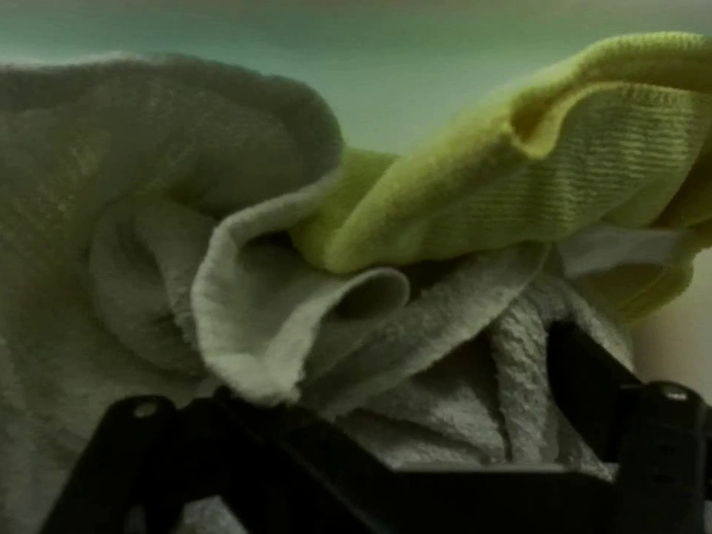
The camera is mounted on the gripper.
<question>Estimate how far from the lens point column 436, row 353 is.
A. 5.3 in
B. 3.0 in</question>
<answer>A</answer>
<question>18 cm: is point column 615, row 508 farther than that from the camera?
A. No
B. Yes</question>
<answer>A</answer>
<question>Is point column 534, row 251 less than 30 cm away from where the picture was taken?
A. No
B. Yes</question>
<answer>B</answer>
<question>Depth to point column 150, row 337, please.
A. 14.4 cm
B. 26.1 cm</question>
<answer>A</answer>
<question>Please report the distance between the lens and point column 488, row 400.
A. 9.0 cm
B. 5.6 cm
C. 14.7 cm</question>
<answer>C</answer>
